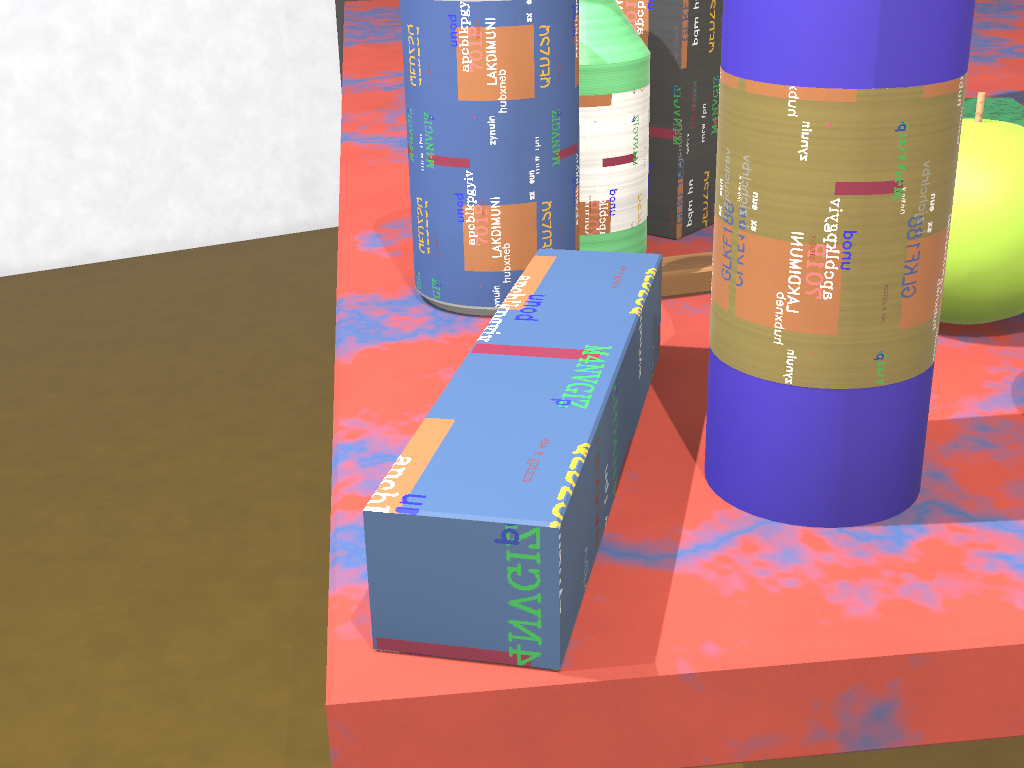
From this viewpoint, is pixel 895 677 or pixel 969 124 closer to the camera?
pixel 895 677

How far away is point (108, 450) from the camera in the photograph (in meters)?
2.573

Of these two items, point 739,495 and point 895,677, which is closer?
point 895,677

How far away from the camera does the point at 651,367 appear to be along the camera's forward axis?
1.426 ft

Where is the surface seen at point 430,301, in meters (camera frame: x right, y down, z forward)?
(-0.032, -0.032, 0.512)

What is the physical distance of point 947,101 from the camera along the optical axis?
30.9 centimetres

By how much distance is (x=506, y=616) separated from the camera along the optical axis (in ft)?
0.937

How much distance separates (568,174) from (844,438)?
0.193m

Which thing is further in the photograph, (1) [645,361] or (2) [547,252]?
(2) [547,252]

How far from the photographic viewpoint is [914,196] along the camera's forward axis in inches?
12.31

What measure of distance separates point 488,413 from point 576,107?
0.199 m

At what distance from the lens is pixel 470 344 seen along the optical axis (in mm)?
473

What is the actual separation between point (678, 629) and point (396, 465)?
0.076 meters

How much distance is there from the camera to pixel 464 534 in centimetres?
28.0

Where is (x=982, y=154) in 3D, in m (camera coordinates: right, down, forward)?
(0.160, -0.078, 0.443)

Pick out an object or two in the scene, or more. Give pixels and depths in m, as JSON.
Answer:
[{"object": "box", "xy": [517, 467], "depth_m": 0.299}]

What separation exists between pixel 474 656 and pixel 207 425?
2458 mm

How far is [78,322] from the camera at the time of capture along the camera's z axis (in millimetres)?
3256
